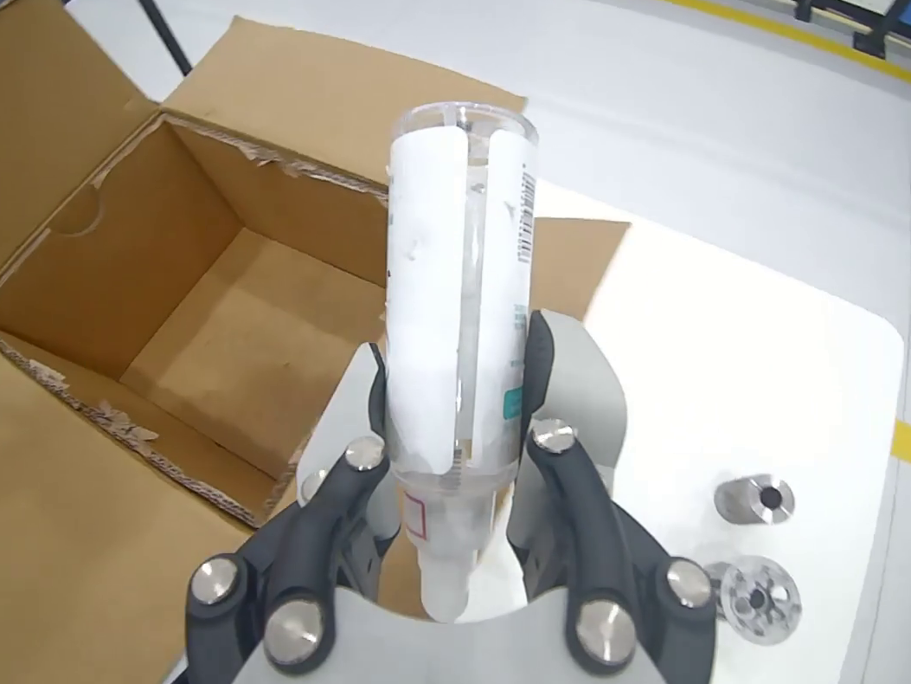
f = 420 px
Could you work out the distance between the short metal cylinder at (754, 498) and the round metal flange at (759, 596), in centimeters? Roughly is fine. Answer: ~7 cm.
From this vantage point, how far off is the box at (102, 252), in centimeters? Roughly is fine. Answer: ~37 cm.
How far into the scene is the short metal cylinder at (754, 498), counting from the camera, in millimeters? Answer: ~308 mm.
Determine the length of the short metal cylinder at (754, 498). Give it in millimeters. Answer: ~61 mm.
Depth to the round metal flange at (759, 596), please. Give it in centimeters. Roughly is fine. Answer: ~29 cm.
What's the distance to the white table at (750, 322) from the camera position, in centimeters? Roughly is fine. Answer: ~42 cm.
